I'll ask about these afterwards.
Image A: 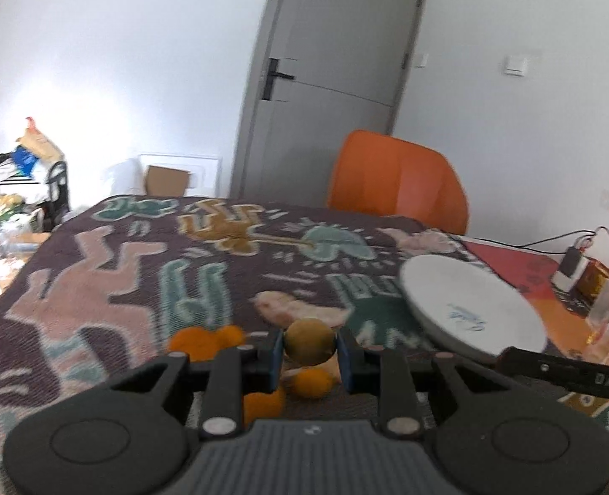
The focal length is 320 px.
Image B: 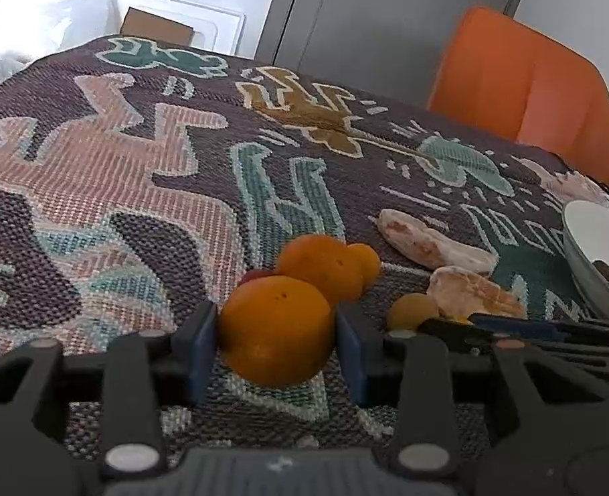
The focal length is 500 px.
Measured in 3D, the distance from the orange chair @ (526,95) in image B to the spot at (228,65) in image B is 25.3 in.
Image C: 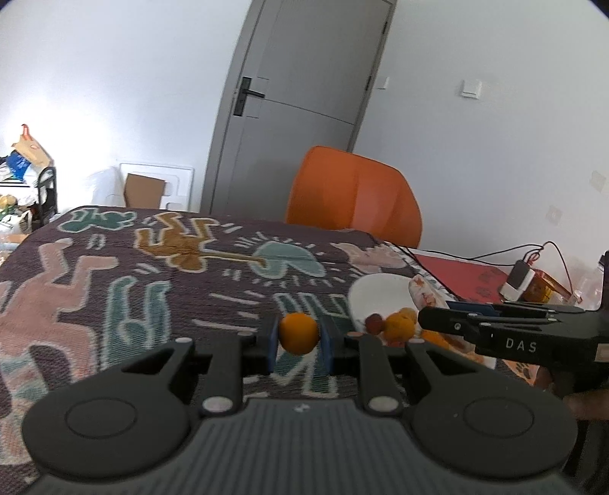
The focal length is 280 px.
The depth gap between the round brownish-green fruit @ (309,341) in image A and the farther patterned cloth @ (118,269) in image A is 6.5 in.
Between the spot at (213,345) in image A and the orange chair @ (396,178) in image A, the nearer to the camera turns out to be the spot at (213,345) in image A.
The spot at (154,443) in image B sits 2.6 in from the camera.
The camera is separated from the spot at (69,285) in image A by 9.9 in.
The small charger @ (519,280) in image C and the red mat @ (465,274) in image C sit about 6.2 in from each other.
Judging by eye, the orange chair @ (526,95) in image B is 34.1 in from the camera.
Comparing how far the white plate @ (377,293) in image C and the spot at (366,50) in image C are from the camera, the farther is the spot at (366,50) in image C.
